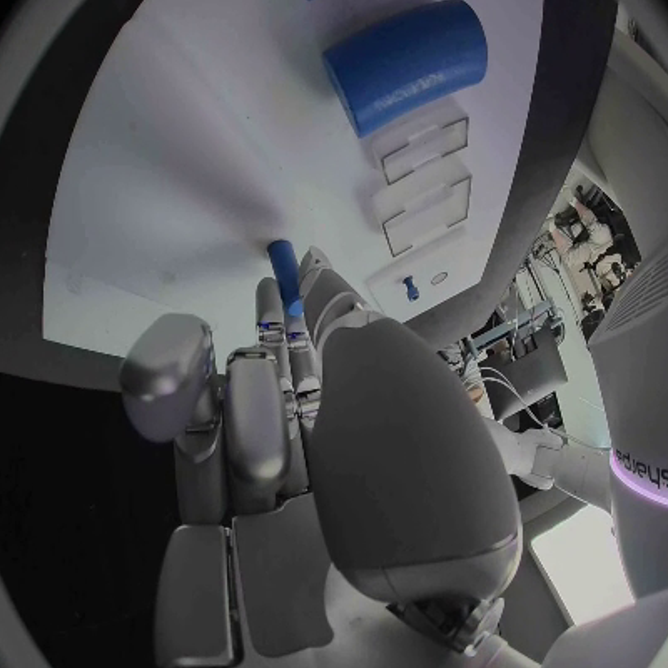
[request] What is the depth value of the small blue peg at pixel (284, 268)? Give it in inches. A rough figure will do. Return JSON.
[reply] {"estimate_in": 5}
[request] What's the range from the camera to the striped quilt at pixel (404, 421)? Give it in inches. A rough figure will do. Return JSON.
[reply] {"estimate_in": null}
